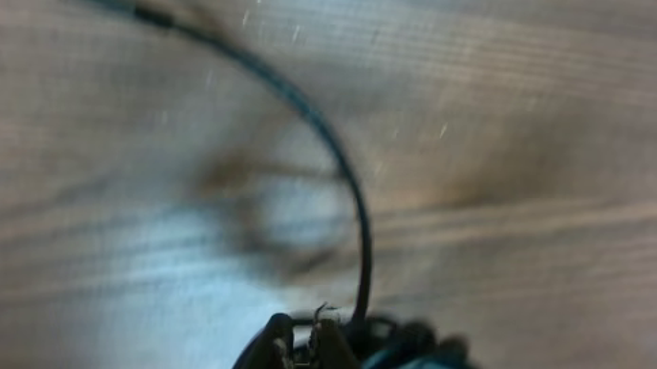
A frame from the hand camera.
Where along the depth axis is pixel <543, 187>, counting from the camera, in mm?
About 223 mm.

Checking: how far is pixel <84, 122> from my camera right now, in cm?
About 17.2 cm.

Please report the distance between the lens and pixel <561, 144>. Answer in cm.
About 21.4 cm.

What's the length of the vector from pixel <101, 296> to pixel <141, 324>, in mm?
About 25 mm.

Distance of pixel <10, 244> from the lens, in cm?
About 18.8 cm.

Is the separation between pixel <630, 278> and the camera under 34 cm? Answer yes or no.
Yes.

